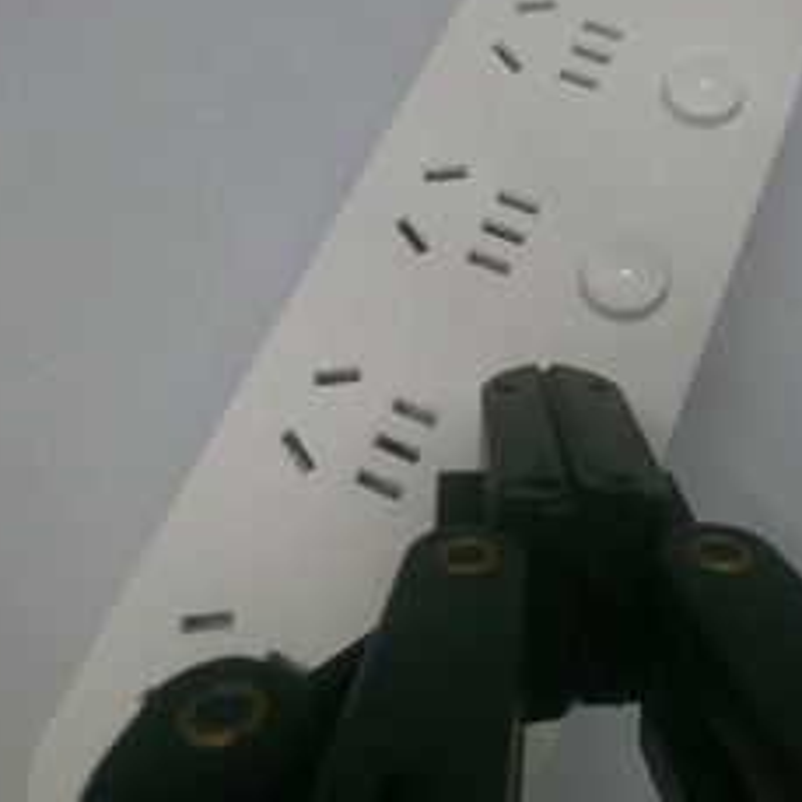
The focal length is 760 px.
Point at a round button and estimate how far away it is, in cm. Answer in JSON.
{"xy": [625, 271], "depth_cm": 12.8}
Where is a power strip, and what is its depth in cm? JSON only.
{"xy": [530, 246], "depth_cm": 13.1}
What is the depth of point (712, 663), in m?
0.06
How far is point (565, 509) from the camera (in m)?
0.07
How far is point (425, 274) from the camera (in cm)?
13.0
